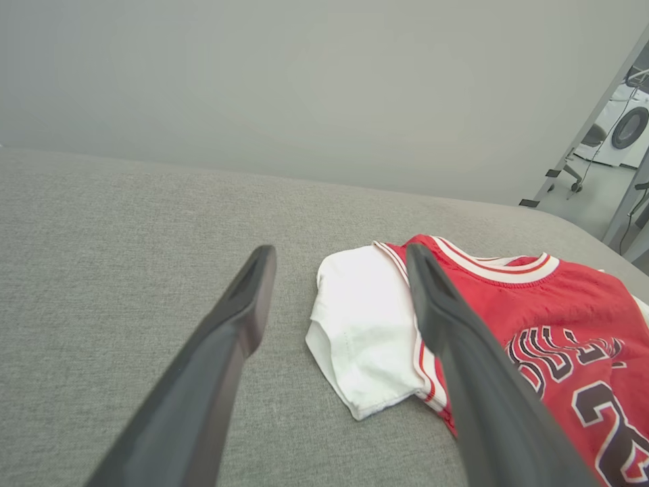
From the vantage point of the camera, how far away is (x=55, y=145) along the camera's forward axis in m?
0.567

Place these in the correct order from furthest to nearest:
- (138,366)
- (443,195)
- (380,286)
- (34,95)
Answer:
(443,195) > (34,95) > (380,286) > (138,366)

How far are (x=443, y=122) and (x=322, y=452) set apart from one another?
0.672 metres

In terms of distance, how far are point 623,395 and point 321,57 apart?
23.44 inches

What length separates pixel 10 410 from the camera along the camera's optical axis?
156 millimetres

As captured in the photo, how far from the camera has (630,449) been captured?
0.681ft

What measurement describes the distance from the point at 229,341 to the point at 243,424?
0.444 feet

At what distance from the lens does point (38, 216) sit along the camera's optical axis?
0.260m

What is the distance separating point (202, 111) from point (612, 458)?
0.668m

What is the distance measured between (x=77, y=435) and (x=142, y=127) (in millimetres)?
557

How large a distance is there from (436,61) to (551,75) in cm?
27.5

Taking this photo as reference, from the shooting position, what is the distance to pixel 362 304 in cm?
25.5

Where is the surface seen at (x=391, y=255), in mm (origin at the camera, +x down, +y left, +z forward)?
(11, -63, 312)

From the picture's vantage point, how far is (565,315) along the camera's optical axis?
0.982 ft

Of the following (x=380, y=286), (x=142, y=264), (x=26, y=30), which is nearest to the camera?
(x=142, y=264)

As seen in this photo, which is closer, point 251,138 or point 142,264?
point 142,264

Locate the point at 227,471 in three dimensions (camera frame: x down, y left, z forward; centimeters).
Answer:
(11.3, 4.8, 16.4)

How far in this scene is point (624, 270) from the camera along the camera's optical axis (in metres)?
0.511

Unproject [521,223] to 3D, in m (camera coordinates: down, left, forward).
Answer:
(-0.034, -0.332, 0.546)

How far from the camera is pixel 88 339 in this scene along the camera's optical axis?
0.635 ft

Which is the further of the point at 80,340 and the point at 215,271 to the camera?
the point at 215,271

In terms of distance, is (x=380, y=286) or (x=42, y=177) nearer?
(x=380, y=286)

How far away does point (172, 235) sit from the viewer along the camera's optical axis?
28.1 centimetres
